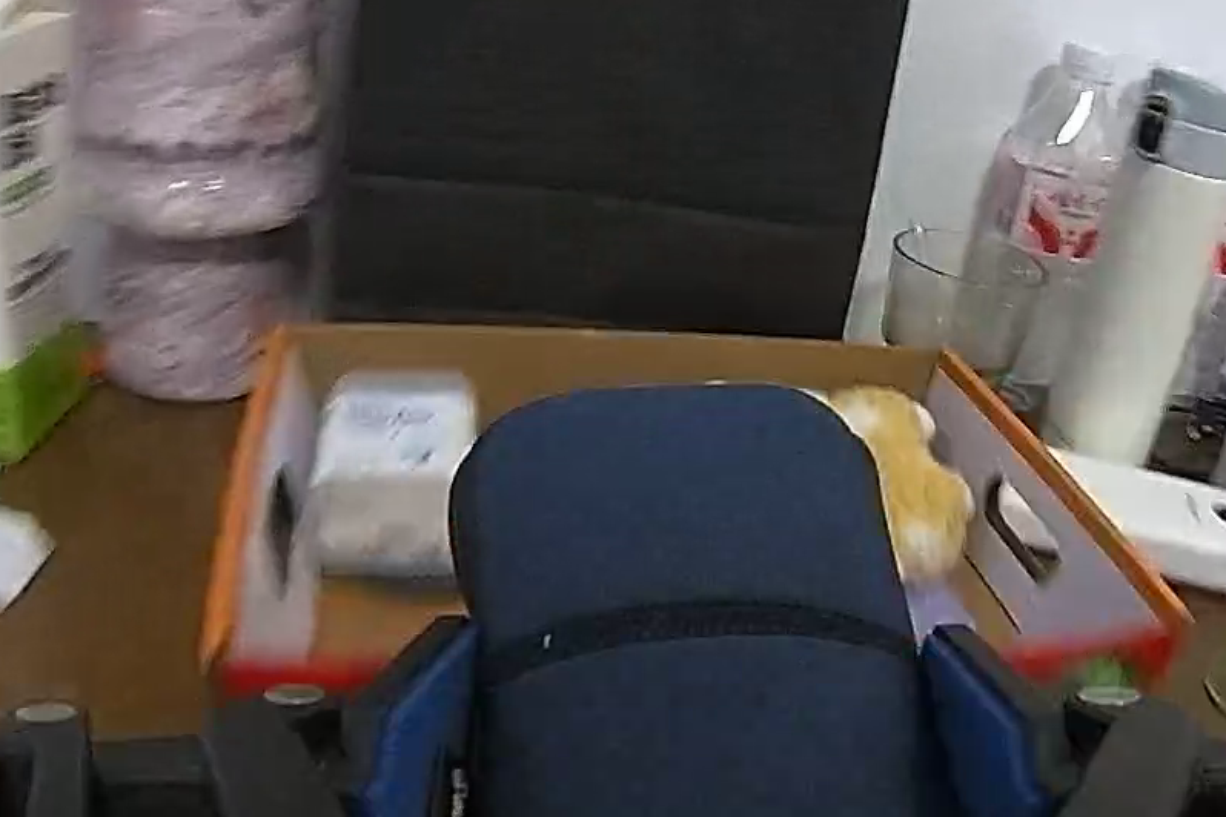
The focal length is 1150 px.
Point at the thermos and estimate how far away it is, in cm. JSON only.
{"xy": [1157, 252], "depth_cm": 54.8}
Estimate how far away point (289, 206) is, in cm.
51.5
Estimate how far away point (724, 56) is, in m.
0.508
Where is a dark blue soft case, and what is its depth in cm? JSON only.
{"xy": [689, 685], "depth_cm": 12.3}
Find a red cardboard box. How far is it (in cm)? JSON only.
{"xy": [258, 562], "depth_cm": 35.4}
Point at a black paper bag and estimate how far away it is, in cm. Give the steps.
Pixel: (642, 68)
Opposite edges: (354, 25), (888, 110)
Apparent span = √((888 − 354)² + (110 − 25)²) = 541 px
Actual span ≈ 24.6 cm
Depth = focal length × actual span / apparent span = 1150 × 24.6 / 541 = 52.3 cm
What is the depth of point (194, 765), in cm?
8.9
